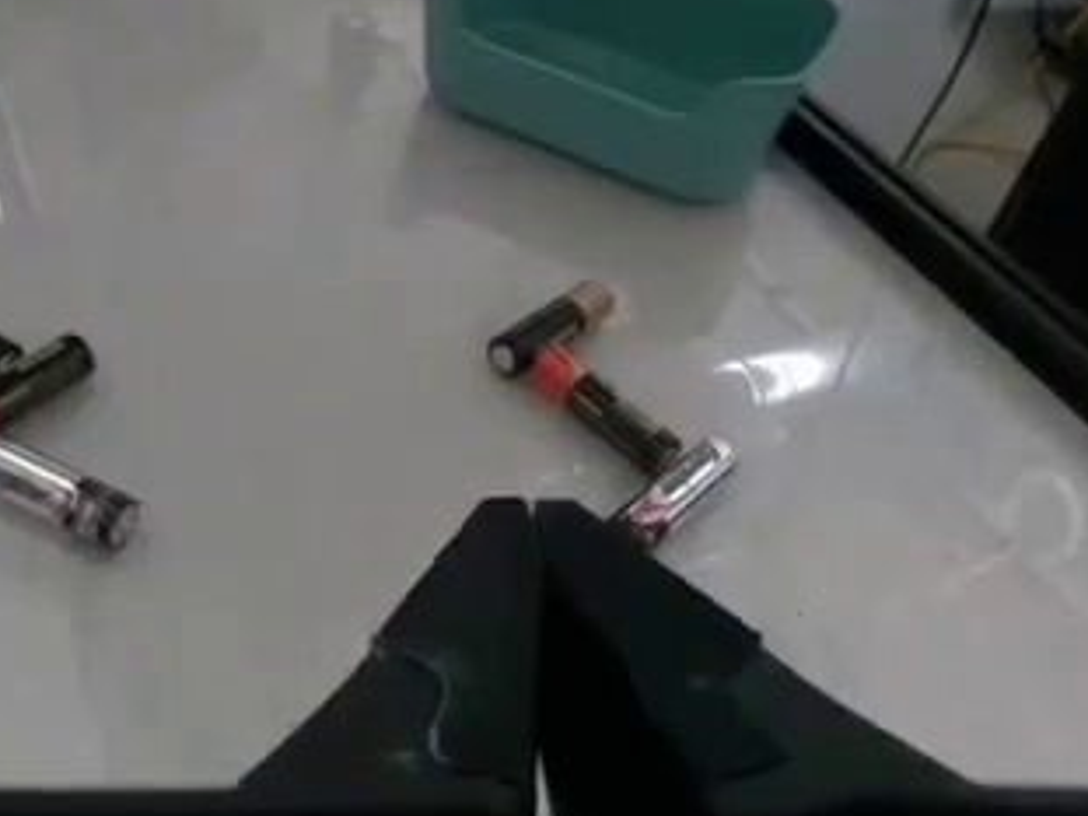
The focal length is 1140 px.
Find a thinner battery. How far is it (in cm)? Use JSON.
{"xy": [571, 386], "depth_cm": 33.6}
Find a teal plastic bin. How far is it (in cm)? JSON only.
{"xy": [620, 40], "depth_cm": 49.7}
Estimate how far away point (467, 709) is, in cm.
6.6
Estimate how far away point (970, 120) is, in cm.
232.8
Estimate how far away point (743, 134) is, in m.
0.41
